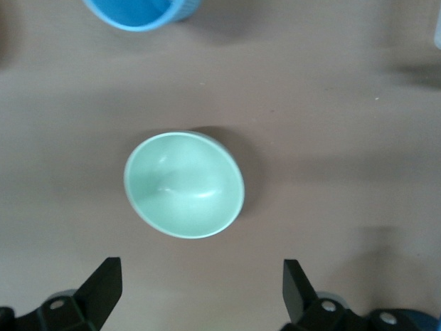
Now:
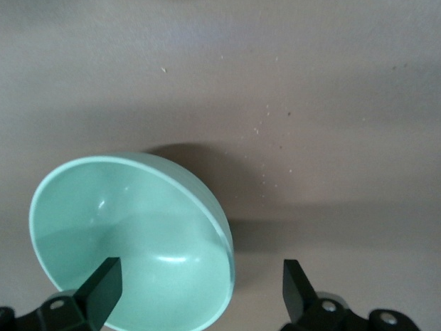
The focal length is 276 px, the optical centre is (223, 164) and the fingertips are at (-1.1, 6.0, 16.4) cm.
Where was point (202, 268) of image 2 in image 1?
[222, 196]
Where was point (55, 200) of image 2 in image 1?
[140, 157]
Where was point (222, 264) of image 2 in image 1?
[236, 191]
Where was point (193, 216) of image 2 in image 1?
[219, 165]
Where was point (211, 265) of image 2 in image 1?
[228, 194]
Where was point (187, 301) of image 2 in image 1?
[211, 216]
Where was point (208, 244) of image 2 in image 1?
[226, 183]
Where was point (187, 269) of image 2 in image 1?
[212, 198]
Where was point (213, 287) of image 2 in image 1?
[229, 205]
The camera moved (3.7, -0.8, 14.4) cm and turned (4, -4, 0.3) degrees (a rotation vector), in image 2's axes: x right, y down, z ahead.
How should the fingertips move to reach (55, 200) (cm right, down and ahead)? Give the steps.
Match in image 1: (140, 157)
Lens distortion: small
With the camera's turn undone = (140, 157) rotated by (-4, 4, -0.3) degrees = (161, 177)
Disparity in x = 161 - 55 = 106 px
Pixels from centre = 161 - 223 = -62 px
Depth = (focal length * move right - pixels from centre * move ahead) / disparity = (276 * 3.7 - (-62) * 14.4) / 106 = (1021.2 - (-892.8)) / 106 = 1914 / 106 = 18.1 cm
Right of the camera = (x - centre x) * depth / focal length = (55 - 223) * 18.1 / 276 = -11.0 cm
Down from the camera = (y - centre y) * depth / focal length = (200 - 164) * 18.1 / 276 = 2.4 cm
From the fingertips = (right, down, depth) - fingertips = (-11.0, 2.4, 18.1) - (-1.1, 6.0, 16.4) = (-9.9, -3.6, 1.7) cm
Would the fingertips close on that exact spot? no
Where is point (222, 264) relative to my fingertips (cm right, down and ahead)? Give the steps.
Match in image 1: (236, 191)
Lens distortion: small
With the camera's turn undone = (236, 191) rotated by (-4, 4, -0.3) degrees = (256, 211)
Disparity in y = 211 - 264 = -53 px
Pixels from centre = 211 - 164 = 47 px
Depth = (focal length * move down - pixels from centre * move ahead) / disparity = (276 * (-0.8) - 47 * 14.4) / (-53) = (-220.8 - 676.8) / (-53) = -897.6 / (-53) = 16.9 cm
Right of the camera = (x - centre x) * depth / focal length = (222 - 223) * 16.9 / 276 = -0.1 cm
Down from the camera = (y - centre y) * depth / focal length = (264 - 164) * 16.9 / 276 = 6.1 cm
From the fingertips = (right, down, depth) - fingertips = (-0.1, 6.1, 16.9) - (-1.1, 6.0, 16.4) = (1.0, 0.1, 0.5) cm
Would the fingertips close on that exact spot? yes
